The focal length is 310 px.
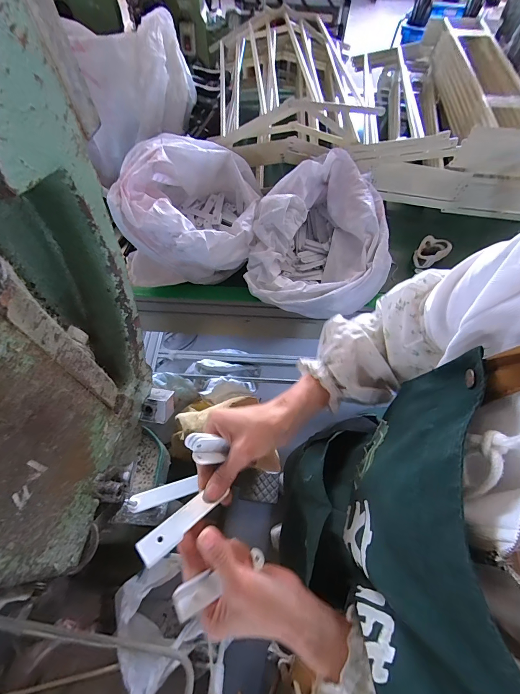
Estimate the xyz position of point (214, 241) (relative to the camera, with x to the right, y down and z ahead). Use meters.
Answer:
(-0.091, -0.213, 0.633)

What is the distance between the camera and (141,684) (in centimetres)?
77.1

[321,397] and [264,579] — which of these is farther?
[321,397]

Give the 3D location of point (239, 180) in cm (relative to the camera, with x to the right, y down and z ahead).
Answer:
(-5.1, -40.9, 76.8)

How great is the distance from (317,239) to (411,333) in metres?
0.548

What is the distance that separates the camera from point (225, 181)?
76.6 centimetres

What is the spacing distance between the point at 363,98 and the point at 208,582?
5.275 ft

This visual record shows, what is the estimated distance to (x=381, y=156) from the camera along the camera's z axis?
780 millimetres

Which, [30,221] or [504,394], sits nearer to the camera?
[30,221]

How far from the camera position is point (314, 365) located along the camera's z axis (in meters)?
0.367

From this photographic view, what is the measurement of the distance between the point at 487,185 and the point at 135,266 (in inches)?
35.59

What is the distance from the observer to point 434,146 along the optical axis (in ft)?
2.397

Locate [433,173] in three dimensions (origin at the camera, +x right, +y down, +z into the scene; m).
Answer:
(0.445, -0.445, 0.801)

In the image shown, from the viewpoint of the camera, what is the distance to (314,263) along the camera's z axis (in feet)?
2.511

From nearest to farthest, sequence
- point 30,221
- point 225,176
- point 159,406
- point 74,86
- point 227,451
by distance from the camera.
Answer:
point 74,86 → point 30,221 → point 159,406 → point 227,451 → point 225,176

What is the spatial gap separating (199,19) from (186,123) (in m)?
0.955

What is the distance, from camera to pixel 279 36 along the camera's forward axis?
45.67 inches

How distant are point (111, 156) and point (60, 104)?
3.057 feet

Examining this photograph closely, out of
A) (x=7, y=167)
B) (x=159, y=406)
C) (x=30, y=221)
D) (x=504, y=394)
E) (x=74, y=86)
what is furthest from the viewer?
(x=159, y=406)

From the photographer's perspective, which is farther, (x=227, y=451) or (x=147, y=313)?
(x=147, y=313)

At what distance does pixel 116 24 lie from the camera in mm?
1415

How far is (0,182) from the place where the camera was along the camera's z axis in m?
0.106

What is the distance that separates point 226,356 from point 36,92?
1.335m
